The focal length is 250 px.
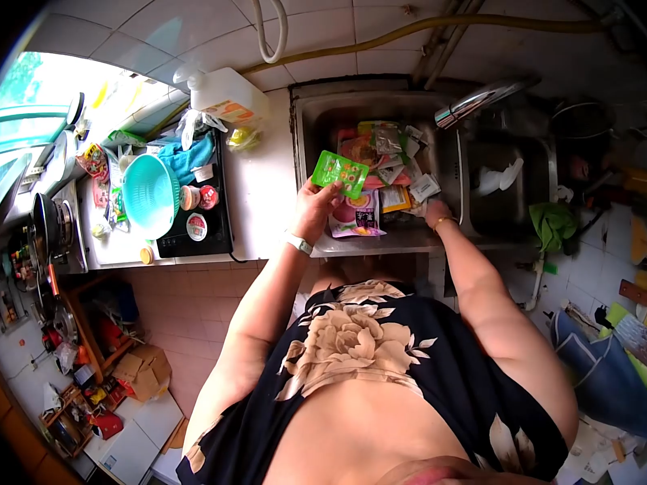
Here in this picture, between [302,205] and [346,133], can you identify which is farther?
[346,133]

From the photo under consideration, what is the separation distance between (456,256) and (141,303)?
8.447ft

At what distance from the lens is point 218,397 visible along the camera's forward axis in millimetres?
215

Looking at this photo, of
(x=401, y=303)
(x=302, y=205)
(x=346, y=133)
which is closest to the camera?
(x=401, y=303)

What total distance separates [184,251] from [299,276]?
0.424 m

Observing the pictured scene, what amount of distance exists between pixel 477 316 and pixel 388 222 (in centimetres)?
47.7

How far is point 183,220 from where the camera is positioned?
0.571 meters

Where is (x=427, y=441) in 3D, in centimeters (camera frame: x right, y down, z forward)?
(8.6, 17.1, 14.8)

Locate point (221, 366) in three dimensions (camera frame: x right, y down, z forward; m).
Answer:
(-0.140, 0.164, 0.284)

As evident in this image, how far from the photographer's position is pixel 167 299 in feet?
5.842

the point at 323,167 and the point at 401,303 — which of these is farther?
the point at 323,167

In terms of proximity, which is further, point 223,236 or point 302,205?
point 223,236

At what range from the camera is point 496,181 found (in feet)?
1.558

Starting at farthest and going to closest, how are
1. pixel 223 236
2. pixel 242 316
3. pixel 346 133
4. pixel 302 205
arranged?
pixel 346 133, pixel 223 236, pixel 302 205, pixel 242 316

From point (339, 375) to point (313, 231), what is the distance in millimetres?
272

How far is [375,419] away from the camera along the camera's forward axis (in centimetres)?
18.6

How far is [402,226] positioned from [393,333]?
0.510 m

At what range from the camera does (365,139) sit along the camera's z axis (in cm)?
66.9

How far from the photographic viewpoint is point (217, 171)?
56.2 cm

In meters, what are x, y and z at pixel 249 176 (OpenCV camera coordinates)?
(-0.198, -0.175, 0.622)

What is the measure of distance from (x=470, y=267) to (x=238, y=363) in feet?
1.322

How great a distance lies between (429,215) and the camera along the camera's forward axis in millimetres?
599

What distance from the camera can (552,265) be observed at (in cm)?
64.2
